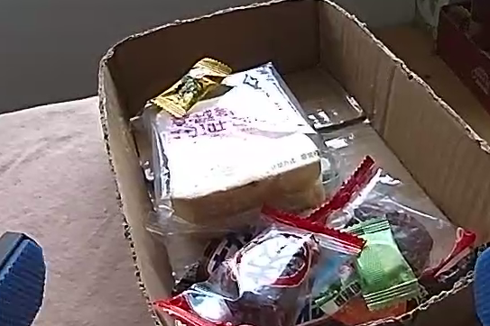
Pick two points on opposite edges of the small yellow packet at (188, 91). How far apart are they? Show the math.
True span ≈ 4.9 cm
Opposite edges: (164, 112), (224, 63)
Span in the image = √((224 − 164)² + (112 − 63)²) = 77 px
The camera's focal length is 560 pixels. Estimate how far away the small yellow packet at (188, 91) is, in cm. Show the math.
Distance from the camera = focal length × true span / span in the image = 560 × 4.9 / 77 = 35.6 cm
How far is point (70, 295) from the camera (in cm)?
28.2
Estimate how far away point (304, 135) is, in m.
0.288
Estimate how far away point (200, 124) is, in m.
0.311
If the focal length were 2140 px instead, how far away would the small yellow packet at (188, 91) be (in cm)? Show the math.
Distance from the camera = focal length × true span / span in the image = 2140 × 4.9 / 77 = 136.2 cm
